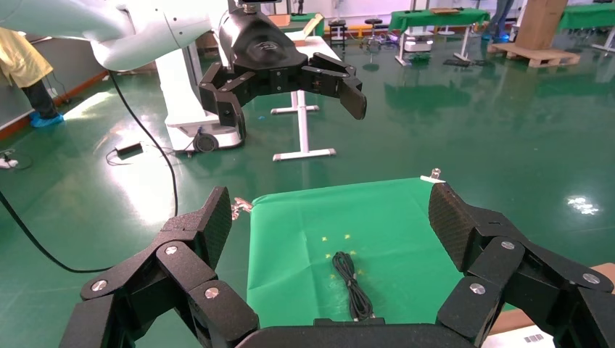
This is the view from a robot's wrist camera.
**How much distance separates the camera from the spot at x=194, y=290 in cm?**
The depth of the spot at x=194, y=290 is 8.3 cm.

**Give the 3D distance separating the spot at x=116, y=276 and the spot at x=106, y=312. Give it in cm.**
Between the spot at x=116, y=276 and the spot at x=106, y=312, the distance is 1.5 cm.

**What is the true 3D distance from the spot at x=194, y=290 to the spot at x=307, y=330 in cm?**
A string stretched from the spot at x=194, y=290 to the spot at x=307, y=330 would measure 3.4 cm.

